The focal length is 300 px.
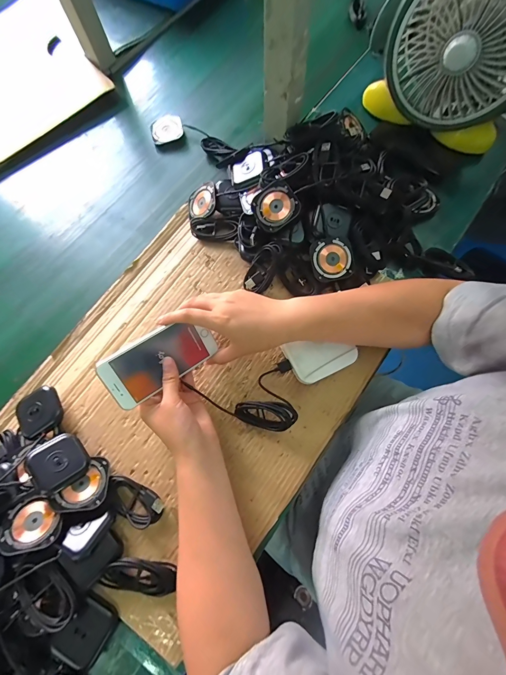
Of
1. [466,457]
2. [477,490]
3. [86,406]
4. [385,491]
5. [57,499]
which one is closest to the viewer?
[477,490]

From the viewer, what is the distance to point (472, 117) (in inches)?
19.31

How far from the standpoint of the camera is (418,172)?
0.501m

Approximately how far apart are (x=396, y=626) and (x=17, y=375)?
1.961ft

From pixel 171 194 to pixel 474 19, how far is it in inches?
19.51

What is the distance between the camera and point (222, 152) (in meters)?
0.537

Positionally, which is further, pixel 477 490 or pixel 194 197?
pixel 194 197

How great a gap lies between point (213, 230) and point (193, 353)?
0.210 meters

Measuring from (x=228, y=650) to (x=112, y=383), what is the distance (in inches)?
11.17

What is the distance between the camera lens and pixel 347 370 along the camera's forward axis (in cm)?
41.8

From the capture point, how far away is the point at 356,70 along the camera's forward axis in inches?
24.40

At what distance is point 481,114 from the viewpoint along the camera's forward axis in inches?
19.09

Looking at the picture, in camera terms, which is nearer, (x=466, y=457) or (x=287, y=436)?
(x=466, y=457)

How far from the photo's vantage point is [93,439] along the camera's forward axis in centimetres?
39.8

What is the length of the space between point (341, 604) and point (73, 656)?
295 millimetres

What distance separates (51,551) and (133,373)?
0.206 m

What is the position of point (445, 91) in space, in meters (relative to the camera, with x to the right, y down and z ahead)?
(0.304, -0.388, 0.478)

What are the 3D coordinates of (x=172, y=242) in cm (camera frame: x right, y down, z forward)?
(-13.3, -15.6, 49.9)

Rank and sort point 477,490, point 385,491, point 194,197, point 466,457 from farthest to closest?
point 194,197, point 385,491, point 466,457, point 477,490

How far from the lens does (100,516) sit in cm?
35.2

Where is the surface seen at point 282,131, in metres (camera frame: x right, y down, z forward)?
(0.045, -0.311, 0.456)

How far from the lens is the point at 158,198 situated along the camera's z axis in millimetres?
530

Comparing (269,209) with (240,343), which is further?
(269,209)
